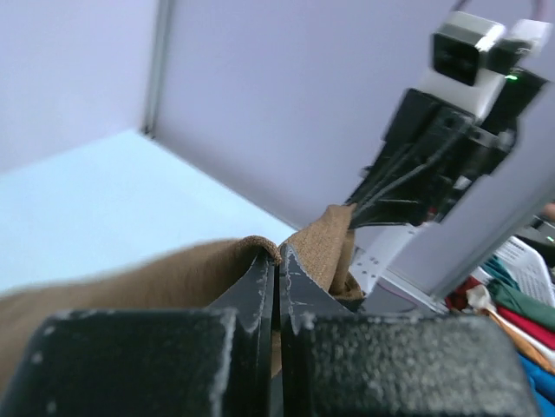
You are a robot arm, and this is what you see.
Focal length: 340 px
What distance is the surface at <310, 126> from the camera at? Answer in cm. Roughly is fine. Approx. 87 centimeters.
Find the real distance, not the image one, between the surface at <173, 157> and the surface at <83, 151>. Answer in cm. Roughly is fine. Approx. 23 centimeters.
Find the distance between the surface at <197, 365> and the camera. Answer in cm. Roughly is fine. Approx. 3 centimeters.
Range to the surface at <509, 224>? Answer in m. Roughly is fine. Approx. 0.76 meters.
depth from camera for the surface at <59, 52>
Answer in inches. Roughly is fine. Approx. 28 inches.
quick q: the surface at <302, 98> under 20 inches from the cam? No.
